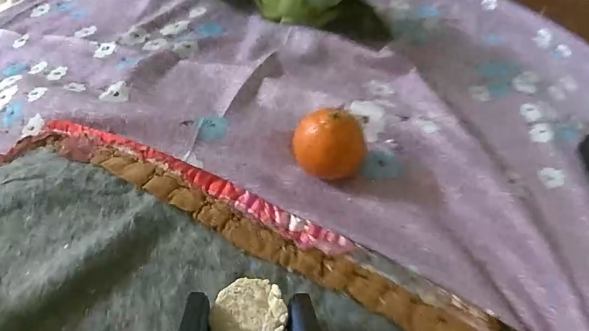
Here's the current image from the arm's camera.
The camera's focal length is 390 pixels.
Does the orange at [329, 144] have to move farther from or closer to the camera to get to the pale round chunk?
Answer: closer
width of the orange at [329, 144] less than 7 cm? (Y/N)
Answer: Y.
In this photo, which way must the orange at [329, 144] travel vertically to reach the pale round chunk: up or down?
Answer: down
